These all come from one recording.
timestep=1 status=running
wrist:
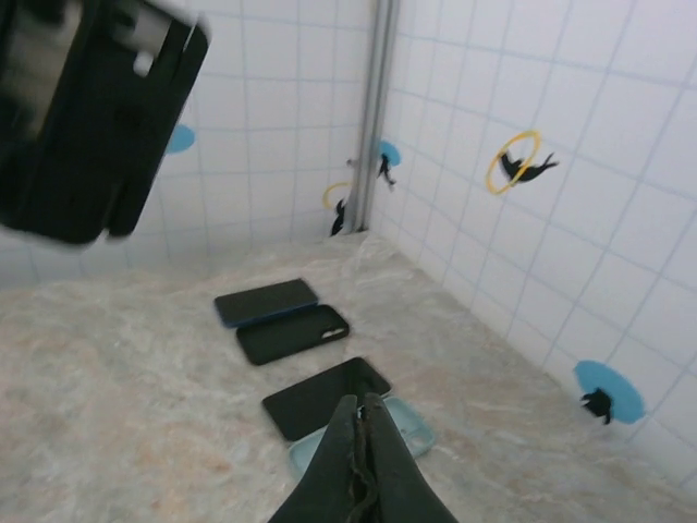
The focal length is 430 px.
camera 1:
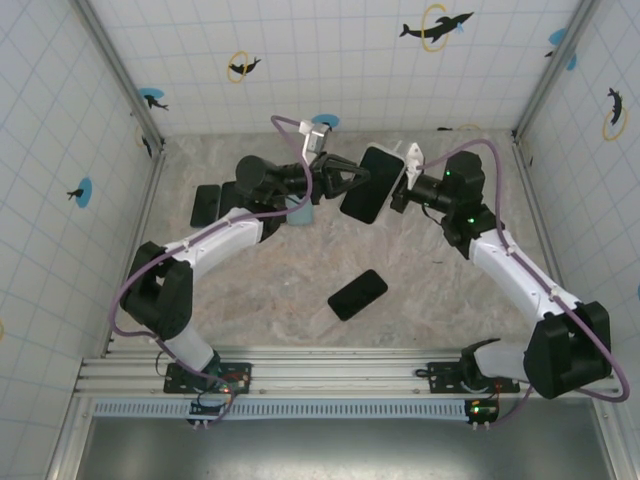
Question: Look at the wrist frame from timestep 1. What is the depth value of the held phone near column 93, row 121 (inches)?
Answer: 3.9in

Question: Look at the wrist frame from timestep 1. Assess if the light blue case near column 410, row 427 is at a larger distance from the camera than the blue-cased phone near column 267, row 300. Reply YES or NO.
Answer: NO

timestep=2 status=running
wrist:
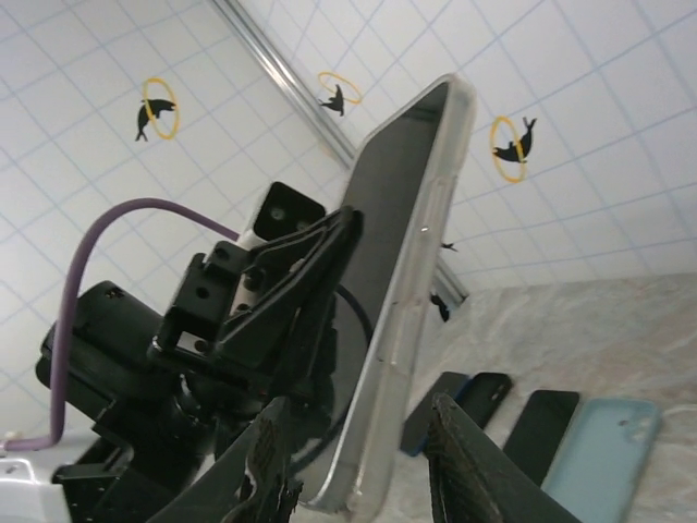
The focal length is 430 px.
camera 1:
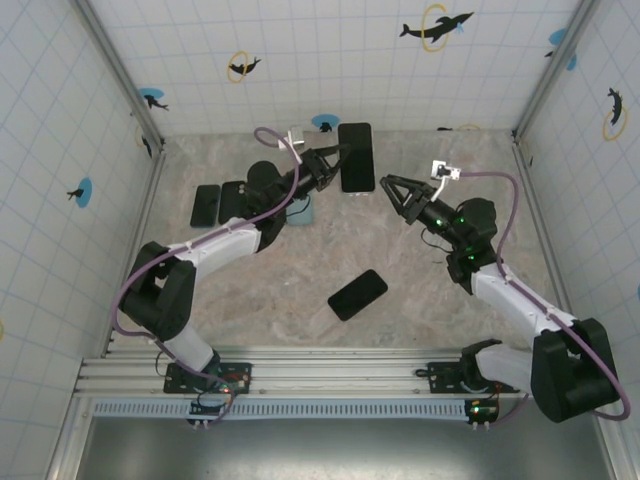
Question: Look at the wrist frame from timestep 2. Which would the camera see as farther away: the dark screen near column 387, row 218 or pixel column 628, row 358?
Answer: pixel column 628, row 358

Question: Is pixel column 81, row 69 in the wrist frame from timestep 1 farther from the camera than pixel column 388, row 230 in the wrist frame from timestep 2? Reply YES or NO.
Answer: NO

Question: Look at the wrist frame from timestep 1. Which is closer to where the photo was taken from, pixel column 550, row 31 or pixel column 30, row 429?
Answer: pixel column 30, row 429

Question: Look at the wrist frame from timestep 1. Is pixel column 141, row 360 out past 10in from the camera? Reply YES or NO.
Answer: YES

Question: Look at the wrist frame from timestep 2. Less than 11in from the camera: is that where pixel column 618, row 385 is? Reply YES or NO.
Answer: NO

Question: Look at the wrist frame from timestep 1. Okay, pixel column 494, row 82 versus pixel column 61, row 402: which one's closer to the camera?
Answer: pixel column 61, row 402

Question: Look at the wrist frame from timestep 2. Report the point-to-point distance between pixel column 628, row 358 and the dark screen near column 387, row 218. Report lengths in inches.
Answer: 18.1in

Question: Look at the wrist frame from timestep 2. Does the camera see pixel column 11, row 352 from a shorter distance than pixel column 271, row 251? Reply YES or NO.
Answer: NO

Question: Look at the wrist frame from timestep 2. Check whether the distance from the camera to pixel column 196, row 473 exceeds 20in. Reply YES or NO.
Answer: NO

